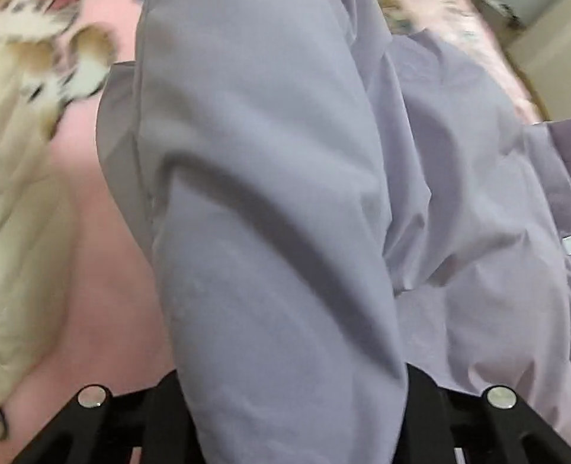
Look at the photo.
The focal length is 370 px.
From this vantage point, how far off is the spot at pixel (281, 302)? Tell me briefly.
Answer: Around 65 mm.
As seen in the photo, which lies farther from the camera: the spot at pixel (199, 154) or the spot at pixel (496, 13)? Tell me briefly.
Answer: I'd go with the spot at pixel (496, 13).
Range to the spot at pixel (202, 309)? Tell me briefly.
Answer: Close to 64 mm.
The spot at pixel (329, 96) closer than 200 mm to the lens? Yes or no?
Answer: Yes
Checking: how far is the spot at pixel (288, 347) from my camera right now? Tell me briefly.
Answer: Estimated at 63 mm.
